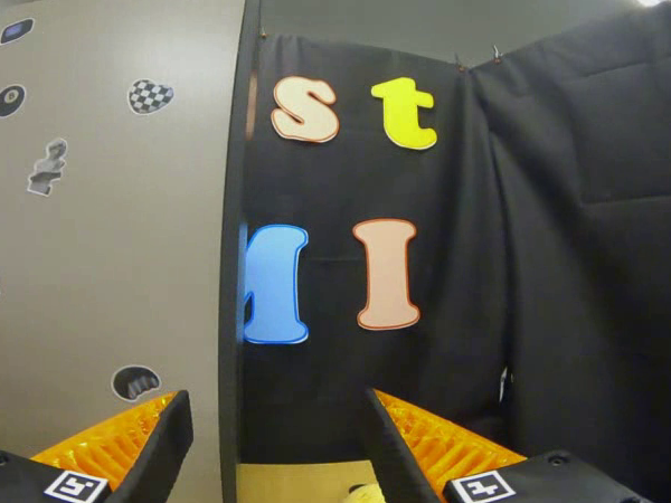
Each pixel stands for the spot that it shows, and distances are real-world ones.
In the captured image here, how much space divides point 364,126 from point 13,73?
2.795ft

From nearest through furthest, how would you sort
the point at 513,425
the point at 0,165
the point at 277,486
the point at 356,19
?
the point at 0,165 → the point at 277,486 → the point at 513,425 → the point at 356,19

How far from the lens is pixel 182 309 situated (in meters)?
0.285

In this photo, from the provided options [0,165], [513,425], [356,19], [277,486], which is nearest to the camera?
[0,165]

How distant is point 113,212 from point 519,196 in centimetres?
89.7

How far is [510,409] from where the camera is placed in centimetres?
73.4

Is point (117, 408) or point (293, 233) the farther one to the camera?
point (293, 233)

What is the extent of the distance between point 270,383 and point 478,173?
0.827 metres

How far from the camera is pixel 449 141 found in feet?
3.231

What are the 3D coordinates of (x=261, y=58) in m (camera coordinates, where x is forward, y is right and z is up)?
(0.905, -0.198, 0.652)

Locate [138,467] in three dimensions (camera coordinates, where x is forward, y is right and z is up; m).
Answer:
(0.071, -0.051, -0.070)

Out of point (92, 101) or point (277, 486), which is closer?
point (92, 101)

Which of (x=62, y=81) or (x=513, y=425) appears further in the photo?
(x=513, y=425)

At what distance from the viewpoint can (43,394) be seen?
230mm

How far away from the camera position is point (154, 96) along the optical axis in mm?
292

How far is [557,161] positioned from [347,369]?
2.559 ft

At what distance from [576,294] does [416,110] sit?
72.8cm

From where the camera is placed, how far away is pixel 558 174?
0.741 metres

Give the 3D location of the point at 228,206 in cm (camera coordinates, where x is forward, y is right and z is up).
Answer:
(30.9, -9.5, 4.7)

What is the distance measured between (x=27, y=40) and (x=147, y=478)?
0.486m

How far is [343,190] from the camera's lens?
2.922ft

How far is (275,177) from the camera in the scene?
85.2cm

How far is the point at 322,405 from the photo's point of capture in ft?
2.641
